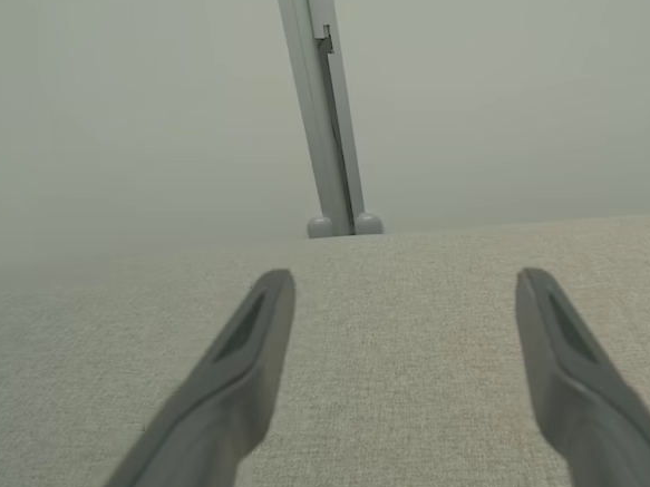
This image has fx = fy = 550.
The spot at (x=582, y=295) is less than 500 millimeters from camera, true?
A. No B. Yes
B
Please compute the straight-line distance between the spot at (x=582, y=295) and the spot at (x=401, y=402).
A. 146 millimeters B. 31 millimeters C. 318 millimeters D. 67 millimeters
A
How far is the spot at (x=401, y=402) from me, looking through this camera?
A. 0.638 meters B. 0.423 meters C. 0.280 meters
C
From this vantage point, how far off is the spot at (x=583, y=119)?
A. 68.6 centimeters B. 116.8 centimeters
A
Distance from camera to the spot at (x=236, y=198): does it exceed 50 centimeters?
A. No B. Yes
B
